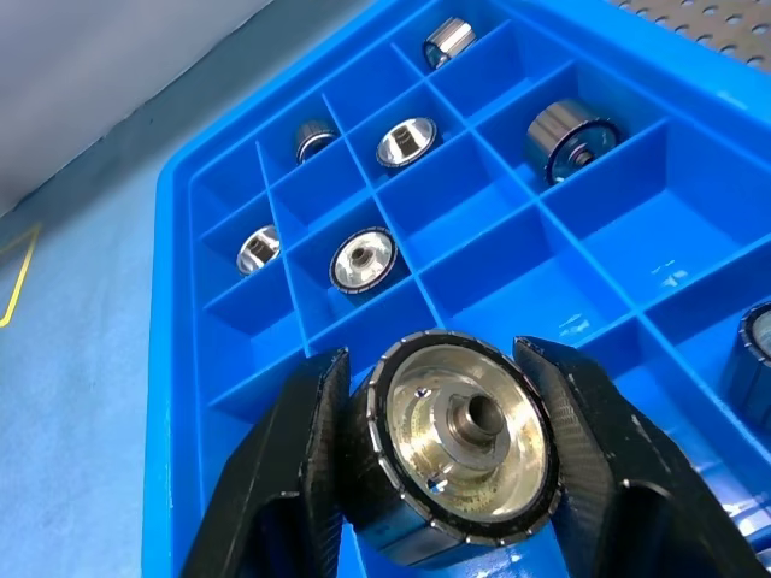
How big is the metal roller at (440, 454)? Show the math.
Physical size ≈ 3.9 cm
Opposite edges: (402, 339), (475, 555)
Apparent size = √((475 − 402)² + (555 − 339)²) = 228 px
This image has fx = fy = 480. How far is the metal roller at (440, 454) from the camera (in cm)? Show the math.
Depth = focal length × physical size ÷ apparent size = 480 × 3.9 ÷ 228 = 8.2 cm
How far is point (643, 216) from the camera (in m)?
0.180
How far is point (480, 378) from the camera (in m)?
0.096
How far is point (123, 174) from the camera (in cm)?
45.1
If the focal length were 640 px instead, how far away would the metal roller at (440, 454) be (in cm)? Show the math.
Depth = focal length × physical size ÷ apparent size = 640 × 3.9 ÷ 228 = 10.9 cm
